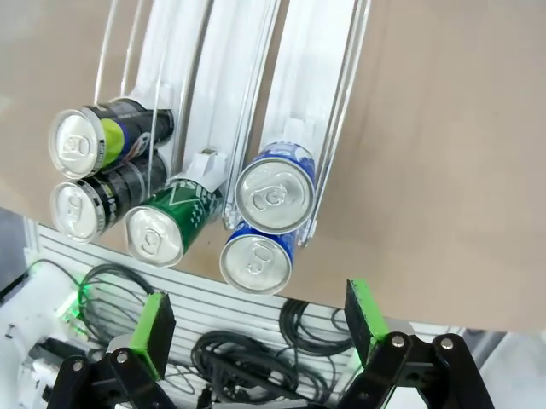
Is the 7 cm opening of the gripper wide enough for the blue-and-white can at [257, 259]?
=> Yes
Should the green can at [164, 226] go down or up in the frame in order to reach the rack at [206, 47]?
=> Up
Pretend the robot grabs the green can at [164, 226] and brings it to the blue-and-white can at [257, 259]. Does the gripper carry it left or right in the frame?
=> Right
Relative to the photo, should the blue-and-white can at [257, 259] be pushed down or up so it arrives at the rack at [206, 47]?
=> Up
